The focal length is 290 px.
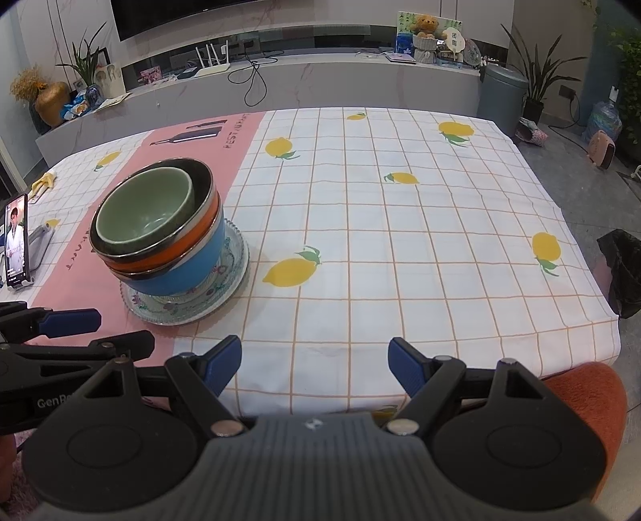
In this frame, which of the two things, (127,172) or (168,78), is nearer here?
(127,172)

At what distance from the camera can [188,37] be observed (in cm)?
131.2

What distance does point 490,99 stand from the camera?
1.196 metres

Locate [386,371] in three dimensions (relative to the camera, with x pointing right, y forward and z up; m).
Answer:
(0.062, 0.251, -0.089)

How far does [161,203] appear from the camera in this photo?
26.5 centimetres

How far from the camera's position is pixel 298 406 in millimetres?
237

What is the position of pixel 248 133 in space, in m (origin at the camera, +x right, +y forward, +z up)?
(-0.135, 0.547, 0.275)

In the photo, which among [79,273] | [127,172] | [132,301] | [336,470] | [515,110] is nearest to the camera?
[336,470]

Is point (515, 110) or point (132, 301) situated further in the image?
point (515, 110)

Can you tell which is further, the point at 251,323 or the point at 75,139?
the point at 75,139

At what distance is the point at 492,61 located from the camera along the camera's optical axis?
125.3cm

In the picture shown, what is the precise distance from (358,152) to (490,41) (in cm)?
176.9

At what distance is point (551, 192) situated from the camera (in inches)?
41.10

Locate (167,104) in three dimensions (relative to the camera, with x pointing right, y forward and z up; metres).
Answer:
(-0.890, 1.441, 0.994)

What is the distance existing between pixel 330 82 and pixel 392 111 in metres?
1.030

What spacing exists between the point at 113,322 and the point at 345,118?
21.77 inches

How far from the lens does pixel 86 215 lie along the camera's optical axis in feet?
1.424

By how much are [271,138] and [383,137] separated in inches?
8.25

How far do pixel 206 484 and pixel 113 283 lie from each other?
38.3 centimetres

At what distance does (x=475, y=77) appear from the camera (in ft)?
4.059

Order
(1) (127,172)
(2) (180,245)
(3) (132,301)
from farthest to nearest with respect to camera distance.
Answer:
1. (1) (127,172)
2. (3) (132,301)
3. (2) (180,245)

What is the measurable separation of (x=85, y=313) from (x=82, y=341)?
0.444 ft

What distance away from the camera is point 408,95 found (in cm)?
140.3
